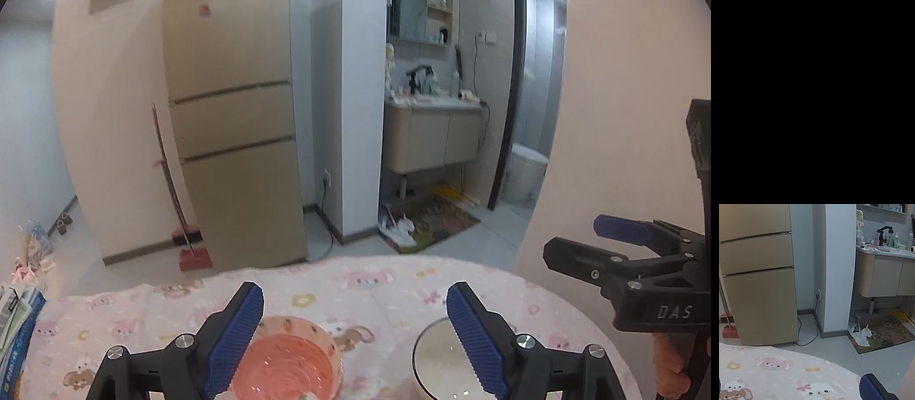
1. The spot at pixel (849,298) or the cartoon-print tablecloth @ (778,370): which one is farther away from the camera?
The spot at pixel (849,298)
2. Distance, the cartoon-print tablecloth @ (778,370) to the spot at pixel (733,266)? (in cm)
95 centimeters
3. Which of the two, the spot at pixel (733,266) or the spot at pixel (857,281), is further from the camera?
The spot at pixel (857,281)
